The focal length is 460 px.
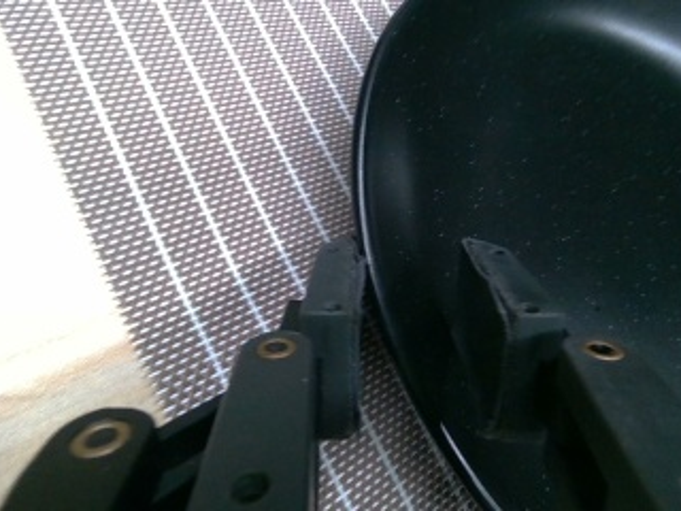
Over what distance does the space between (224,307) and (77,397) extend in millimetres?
33

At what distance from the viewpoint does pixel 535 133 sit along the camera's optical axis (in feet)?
0.496

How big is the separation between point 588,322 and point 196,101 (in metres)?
0.125

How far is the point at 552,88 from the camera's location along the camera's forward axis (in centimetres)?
15.9

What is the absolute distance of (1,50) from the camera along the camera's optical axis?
112mm

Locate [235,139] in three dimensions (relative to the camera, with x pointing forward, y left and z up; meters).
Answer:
(0.125, 0.028, 0.031)

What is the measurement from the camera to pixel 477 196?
131 millimetres

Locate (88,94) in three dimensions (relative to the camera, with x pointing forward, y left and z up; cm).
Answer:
(11.5, 6.0, 3.9)

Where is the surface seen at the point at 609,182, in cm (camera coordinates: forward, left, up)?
(15.4, -9.4, 2.6)

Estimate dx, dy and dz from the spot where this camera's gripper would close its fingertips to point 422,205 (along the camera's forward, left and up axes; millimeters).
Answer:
(6, -4, 20)

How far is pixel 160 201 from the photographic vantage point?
11.2 cm

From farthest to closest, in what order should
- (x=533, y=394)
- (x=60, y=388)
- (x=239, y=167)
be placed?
(x=239, y=167)
(x=60, y=388)
(x=533, y=394)

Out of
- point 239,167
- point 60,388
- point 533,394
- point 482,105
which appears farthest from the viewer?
point 482,105

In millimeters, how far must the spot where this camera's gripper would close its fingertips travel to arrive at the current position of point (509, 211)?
45

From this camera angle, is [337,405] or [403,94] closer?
[337,405]

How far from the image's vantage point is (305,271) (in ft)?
0.391

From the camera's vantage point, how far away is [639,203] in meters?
0.154

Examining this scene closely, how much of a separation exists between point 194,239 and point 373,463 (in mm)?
68

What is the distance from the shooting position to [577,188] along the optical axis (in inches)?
5.86

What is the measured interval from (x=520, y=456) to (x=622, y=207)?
10.1cm

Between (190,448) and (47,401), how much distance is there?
44 mm

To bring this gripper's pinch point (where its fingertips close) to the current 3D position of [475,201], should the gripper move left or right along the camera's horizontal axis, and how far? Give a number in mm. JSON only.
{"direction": "right", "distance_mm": 21}

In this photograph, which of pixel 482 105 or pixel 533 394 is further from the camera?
pixel 482 105

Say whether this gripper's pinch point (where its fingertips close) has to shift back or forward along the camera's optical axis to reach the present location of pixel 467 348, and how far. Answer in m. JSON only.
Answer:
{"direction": "back", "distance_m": 0.025}

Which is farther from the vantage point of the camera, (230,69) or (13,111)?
(230,69)

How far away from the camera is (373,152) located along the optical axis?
0.110 meters

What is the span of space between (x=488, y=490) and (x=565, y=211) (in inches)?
3.67
